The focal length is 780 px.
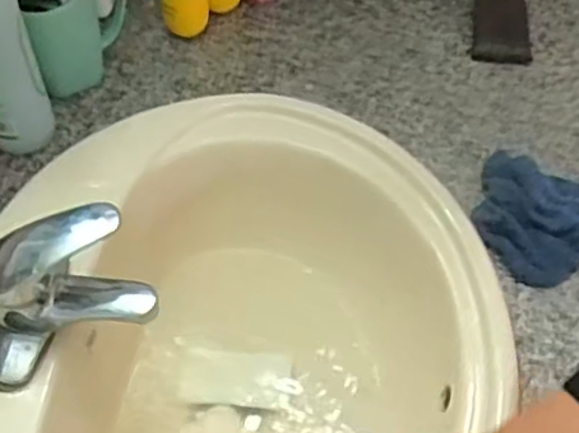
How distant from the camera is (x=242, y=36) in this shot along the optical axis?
819mm

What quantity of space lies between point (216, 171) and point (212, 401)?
0.218 m

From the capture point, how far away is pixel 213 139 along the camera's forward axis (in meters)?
0.736

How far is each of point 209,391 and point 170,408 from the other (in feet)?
0.132

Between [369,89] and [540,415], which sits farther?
[369,89]

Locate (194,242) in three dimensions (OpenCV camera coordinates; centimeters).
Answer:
(-9.3, 2.6, 75.6)

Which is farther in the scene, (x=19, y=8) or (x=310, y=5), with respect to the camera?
(x=310, y=5)

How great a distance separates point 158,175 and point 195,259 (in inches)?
3.52

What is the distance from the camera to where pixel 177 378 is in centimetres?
72.5

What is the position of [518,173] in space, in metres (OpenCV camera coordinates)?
(0.201, -0.037, 0.697)

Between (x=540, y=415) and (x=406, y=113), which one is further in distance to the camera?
(x=406, y=113)

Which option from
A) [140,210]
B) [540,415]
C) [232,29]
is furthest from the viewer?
[232,29]

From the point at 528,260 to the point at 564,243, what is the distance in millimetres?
35

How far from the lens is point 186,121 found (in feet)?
2.415

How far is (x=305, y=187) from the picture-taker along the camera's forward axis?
74.4cm

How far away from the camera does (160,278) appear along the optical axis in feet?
2.465

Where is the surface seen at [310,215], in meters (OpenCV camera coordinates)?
(0.020, 0.000, 0.749)

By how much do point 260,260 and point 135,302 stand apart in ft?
0.661

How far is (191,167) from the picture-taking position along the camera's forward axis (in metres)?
0.741

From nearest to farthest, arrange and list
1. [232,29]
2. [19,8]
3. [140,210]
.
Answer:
[19,8] → [140,210] → [232,29]

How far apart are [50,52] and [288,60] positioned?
0.772ft

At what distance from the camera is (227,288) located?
75.9cm

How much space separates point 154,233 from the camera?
0.747 meters
